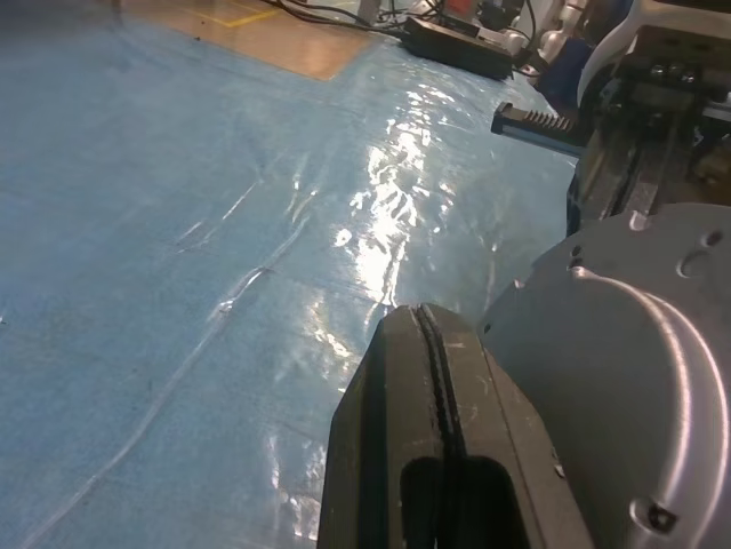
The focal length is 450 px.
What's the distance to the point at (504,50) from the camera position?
It's about 770 millimetres away.
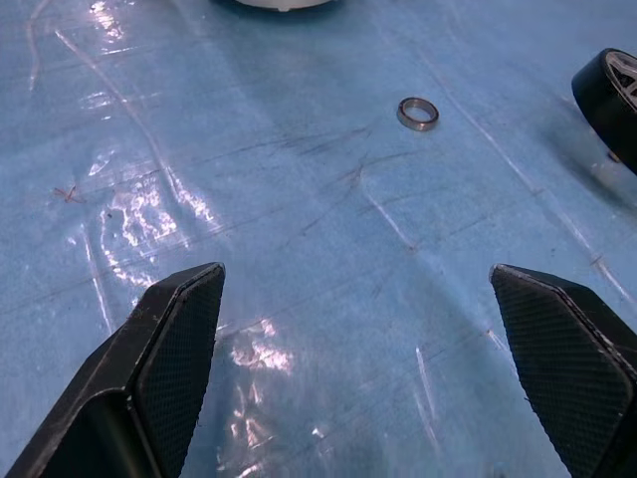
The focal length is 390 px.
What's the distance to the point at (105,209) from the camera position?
It's about 140 millimetres away.
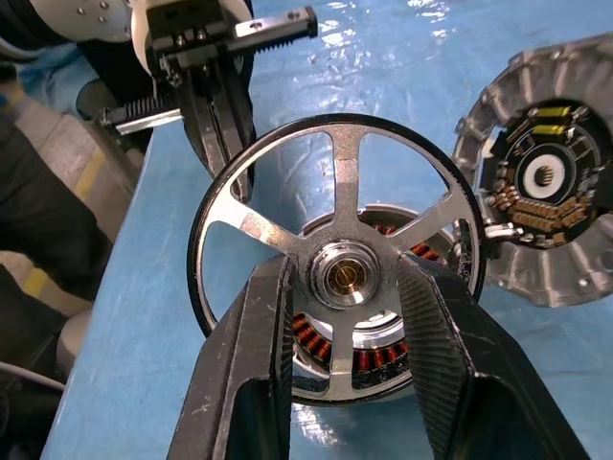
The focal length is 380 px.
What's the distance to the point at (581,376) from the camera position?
It's about 158 millimetres away.
